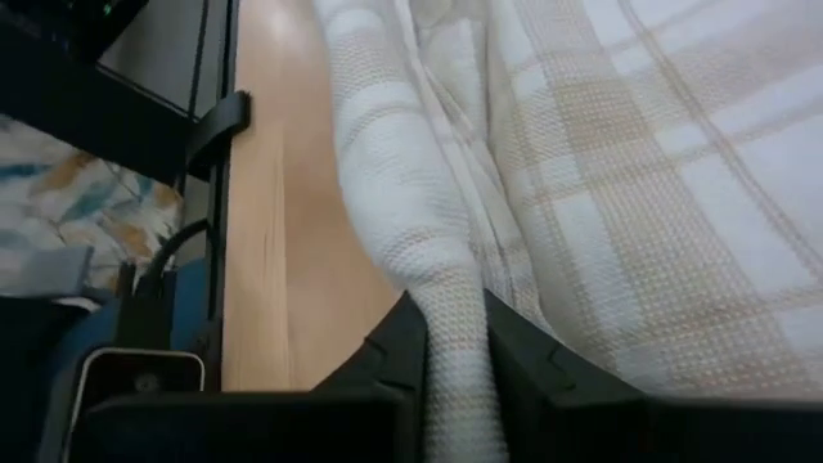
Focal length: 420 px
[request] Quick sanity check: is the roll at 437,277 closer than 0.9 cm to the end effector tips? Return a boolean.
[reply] False
